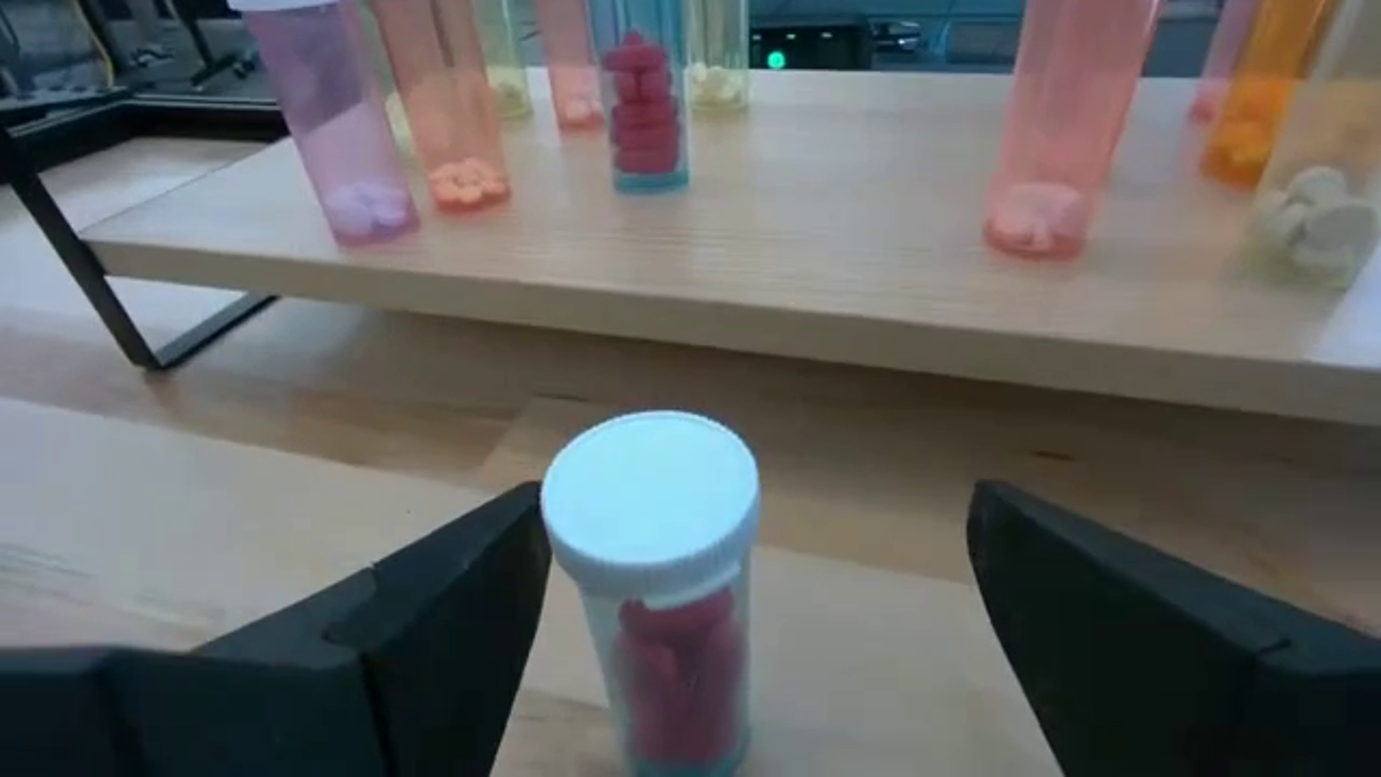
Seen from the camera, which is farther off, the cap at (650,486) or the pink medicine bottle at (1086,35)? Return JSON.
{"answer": "pink medicine bottle"}

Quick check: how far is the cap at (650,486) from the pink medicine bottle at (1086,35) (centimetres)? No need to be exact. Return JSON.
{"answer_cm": 13}

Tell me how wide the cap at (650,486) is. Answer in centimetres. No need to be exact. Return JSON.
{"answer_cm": 3}

